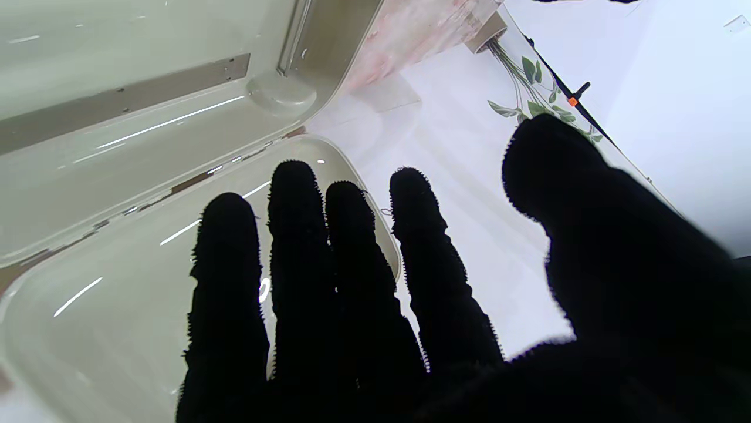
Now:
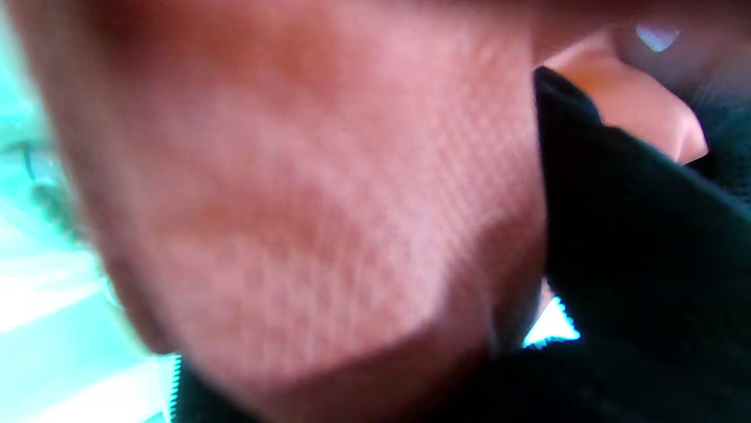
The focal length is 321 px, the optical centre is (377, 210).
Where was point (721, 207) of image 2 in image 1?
moved
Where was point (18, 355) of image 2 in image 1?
out of view
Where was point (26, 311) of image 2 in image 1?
out of view
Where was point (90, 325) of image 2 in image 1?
out of view
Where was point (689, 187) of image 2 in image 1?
moved
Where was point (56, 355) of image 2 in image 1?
out of view
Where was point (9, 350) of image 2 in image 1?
out of view
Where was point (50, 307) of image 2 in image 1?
out of view
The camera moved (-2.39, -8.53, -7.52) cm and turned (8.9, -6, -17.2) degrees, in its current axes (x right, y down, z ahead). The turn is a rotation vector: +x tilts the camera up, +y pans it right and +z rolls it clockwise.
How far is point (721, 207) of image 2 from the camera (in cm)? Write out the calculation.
Match in image 1: it moved, so can't triangulate
Estimated depth ≈ 5.2 cm
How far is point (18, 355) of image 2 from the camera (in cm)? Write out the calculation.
Match in image 1: out of view, so can't triangulate
Estimated depth ≈ 29.6 cm
